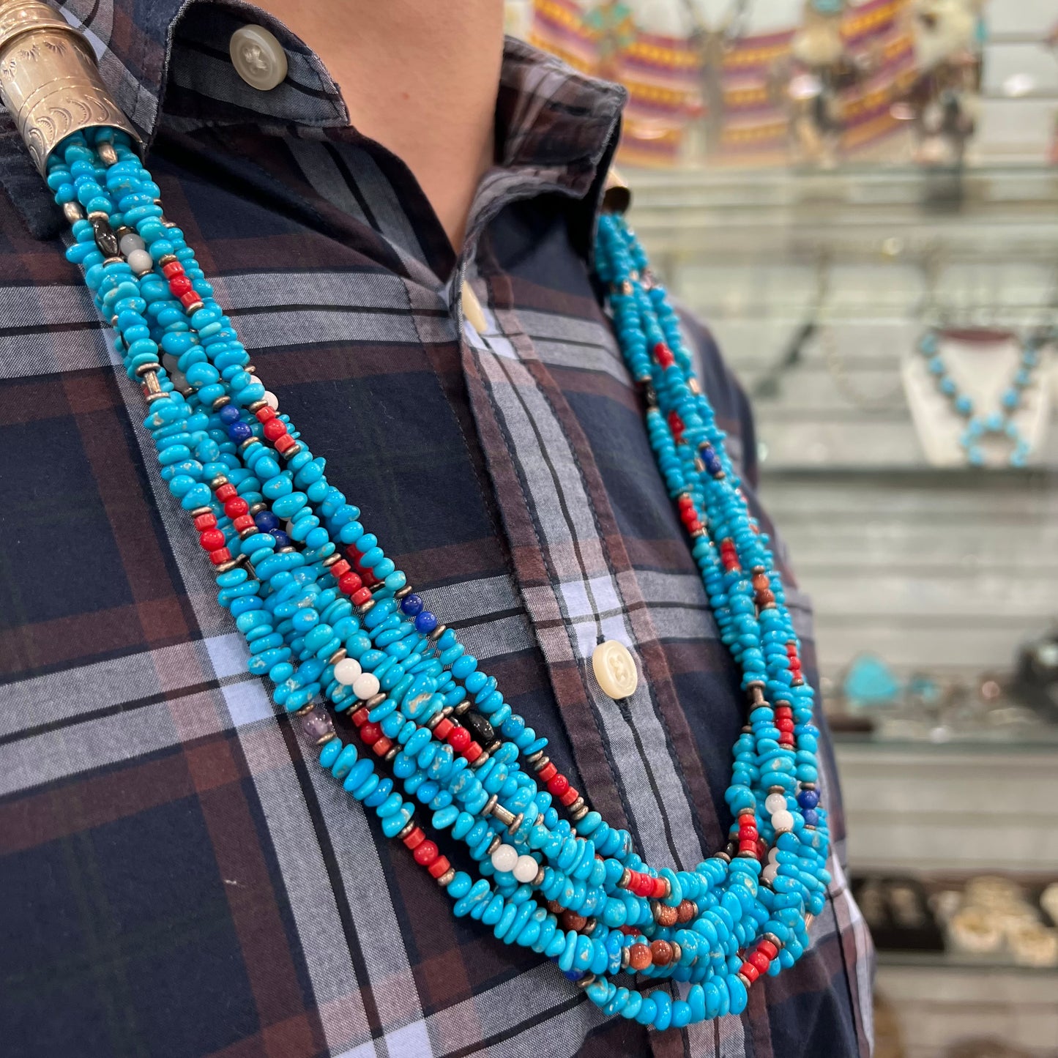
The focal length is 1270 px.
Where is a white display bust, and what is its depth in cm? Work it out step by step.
Position in the image: (983, 387)
Edge pixels: (907, 397), (1050, 394)
Apparent size = sqrt((1050 - 907)^2 + (397 - 394)^2) = 143 px
Physical size: about 16.0 cm
Depth = focal length * physical size / apparent size = 1270 * 16.0 / 143 = 142.1 cm
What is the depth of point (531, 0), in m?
1.466
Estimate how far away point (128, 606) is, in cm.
53.6
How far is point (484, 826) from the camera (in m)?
0.571
